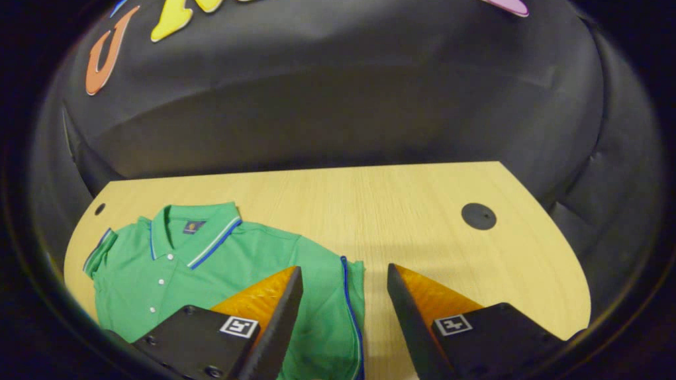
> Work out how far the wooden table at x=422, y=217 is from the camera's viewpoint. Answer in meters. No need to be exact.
0.27 m.
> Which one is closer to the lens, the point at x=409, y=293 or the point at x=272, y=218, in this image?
The point at x=409, y=293.
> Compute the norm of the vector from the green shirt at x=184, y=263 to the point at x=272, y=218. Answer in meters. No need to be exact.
0.15 m.
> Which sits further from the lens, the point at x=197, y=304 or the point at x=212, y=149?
The point at x=212, y=149.
